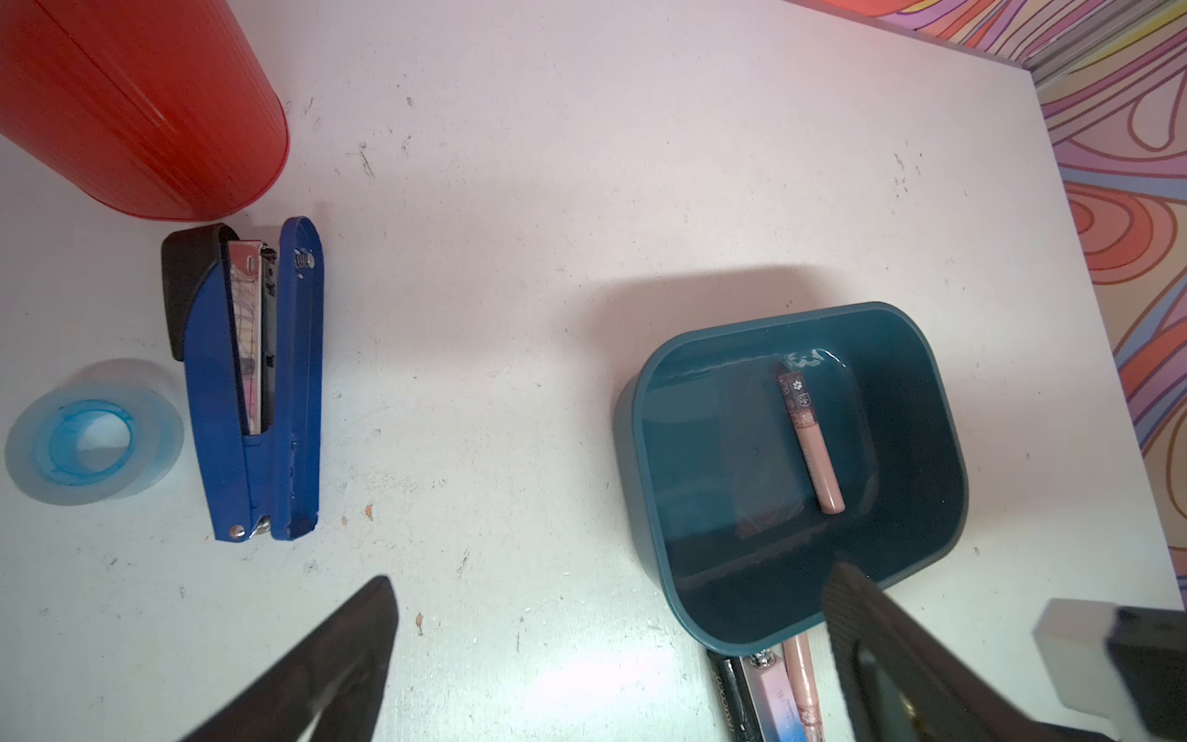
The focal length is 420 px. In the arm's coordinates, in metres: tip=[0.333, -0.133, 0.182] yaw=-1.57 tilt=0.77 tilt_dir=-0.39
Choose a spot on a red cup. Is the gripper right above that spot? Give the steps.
Red cup: at (141, 110)
Going straight down, the gripper lands at: (498, 518)
Offset right in the image ~ -0.158 m
Offset up in the image ~ 0.157 m
Image right, in the arm's axes = (cos(yaw), sin(yaw)) = (cos(-1.57), sin(-1.57)) = (0.001, -1.000)
Image up, in the arm's axes = (-sin(yaw), cos(yaw)) = (1.000, 0.001)
Move = offset right * image right + offset up * image up = -0.158 * (0.001, -1.000) + 0.157 * (1.000, 0.001) = (0.157, 0.158) m
Goal = tip + move = (0.333, -0.133) + (0.157, 0.158) = (0.490, 0.025) m
Distance to move = sqrt(0.157**2 + 0.158**2) = 0.223 m
Lined up (within 0.02 m)? 0.223 >= 0.02, so no
